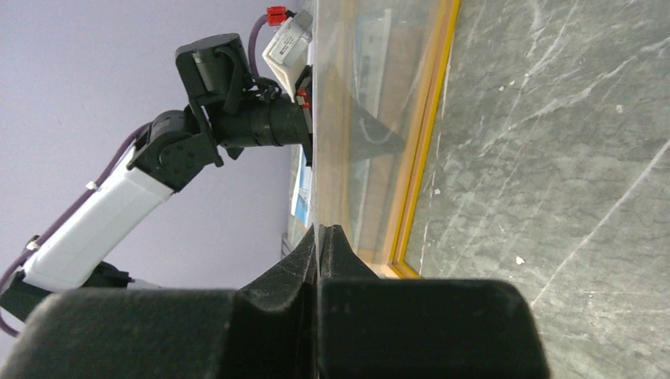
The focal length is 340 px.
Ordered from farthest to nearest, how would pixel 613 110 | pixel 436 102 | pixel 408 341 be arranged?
pixel 436 102
pixel 613 110
pixel 408 341

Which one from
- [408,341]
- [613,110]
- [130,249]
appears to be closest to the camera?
[408,341]

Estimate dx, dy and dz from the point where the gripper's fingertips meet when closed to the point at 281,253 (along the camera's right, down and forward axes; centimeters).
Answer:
(-15.0, 15.2, 74.9)

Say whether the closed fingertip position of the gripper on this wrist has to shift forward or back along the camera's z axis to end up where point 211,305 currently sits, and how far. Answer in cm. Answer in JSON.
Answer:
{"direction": "back", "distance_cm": 11.7}

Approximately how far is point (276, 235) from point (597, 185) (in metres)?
0.75

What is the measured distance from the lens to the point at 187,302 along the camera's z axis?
0.106 ft

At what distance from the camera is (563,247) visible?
24.9cm

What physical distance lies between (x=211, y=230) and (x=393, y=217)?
0.54m

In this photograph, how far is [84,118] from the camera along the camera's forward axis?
25.52 inches

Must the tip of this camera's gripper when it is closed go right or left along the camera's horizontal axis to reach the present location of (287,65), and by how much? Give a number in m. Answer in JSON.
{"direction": "left", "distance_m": 0.042}

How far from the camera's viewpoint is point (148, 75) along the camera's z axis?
677mm

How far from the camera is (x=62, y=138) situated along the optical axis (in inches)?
25.25

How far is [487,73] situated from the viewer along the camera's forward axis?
306 millimetres

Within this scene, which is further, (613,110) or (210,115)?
(210,115)

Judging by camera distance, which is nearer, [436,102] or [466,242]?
[466,242]

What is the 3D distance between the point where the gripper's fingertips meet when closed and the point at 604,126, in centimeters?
20.2

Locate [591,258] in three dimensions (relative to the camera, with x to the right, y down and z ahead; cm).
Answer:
(17.1, 4.8, 23.2)

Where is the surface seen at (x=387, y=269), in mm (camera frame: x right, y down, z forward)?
(59, 103, 434)

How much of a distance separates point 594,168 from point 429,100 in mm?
178

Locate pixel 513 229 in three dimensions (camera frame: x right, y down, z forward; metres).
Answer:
(0.144, 0.035, 0.286)

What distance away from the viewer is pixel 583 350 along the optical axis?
0.24 meters

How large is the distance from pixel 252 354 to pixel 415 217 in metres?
0.38

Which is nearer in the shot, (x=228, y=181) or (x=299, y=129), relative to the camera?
(x=299, y=129)

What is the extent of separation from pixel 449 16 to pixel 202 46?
0.24 meters

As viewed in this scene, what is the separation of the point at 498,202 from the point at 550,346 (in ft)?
0.39

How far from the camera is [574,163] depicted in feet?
0.79

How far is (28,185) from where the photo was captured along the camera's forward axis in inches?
25.05
